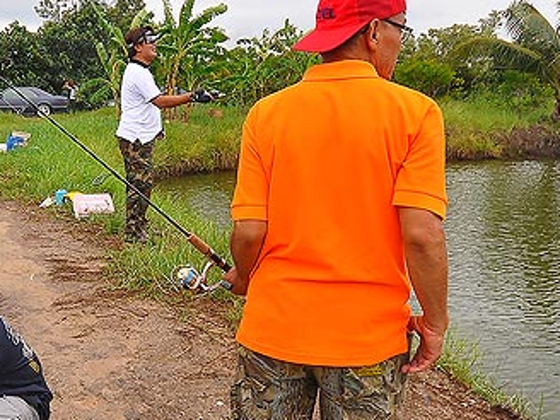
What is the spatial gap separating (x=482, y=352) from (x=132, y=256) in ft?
8.62

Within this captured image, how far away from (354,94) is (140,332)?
114 inches

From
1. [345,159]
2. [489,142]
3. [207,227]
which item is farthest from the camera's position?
[489,142]

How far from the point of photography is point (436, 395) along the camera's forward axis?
4.01m

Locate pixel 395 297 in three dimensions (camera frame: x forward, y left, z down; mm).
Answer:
(1884, -277, 230)

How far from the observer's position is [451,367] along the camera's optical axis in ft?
14.5

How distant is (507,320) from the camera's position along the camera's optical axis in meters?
5.90

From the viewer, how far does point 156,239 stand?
616cm

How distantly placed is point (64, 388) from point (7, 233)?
3.60 meters

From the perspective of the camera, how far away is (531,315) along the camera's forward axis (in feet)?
19.9

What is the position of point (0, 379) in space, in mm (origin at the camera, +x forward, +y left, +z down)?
(2157, 932, 571)

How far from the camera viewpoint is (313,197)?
5.97ft

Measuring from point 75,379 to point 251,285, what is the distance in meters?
1.99

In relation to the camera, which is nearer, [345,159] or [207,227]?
[345,159]

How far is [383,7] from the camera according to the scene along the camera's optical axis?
6.13 feet

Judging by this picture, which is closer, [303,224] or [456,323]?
[303,224]

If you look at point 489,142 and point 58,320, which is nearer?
point 58,320

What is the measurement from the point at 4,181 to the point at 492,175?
9643 millimetres

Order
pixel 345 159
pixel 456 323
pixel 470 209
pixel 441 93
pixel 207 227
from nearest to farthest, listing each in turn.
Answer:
1. pixel 345 159
2. pixel 456 323
3. pixel 207 227
4. pixel 470 209
5. pixel 441 93

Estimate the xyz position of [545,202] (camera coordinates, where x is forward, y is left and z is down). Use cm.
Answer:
(1151, -380, -9)

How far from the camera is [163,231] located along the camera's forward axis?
6427mm

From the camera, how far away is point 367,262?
1840 mm

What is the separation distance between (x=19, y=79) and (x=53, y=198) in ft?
65.2
